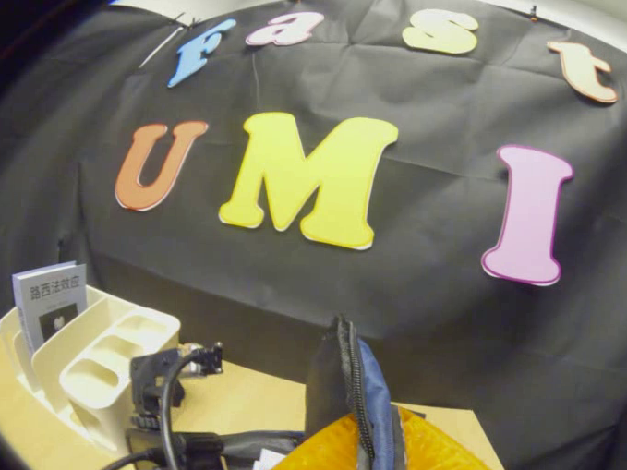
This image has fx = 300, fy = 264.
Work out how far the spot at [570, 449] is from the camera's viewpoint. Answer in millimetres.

338 millimetres

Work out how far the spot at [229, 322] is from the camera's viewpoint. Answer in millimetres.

654 millimetres

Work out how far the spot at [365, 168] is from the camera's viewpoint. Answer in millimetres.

595 millimetres

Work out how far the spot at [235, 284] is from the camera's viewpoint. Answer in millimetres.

654 millimetres

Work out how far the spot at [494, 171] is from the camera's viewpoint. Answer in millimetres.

509 millimetres

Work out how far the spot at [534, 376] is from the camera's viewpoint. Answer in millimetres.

436 millimetres

